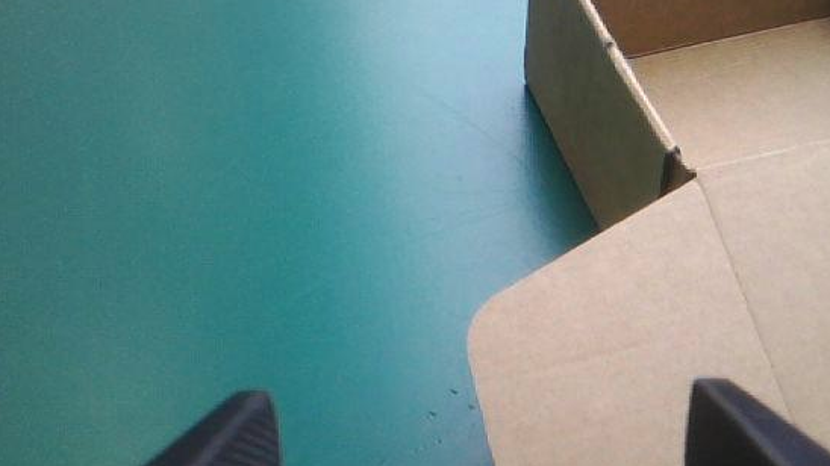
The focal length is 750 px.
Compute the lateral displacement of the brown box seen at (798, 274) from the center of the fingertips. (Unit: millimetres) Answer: 91 millimetres to the right
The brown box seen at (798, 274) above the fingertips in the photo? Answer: yes
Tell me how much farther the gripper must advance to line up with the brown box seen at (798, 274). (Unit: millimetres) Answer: 94 millimetres
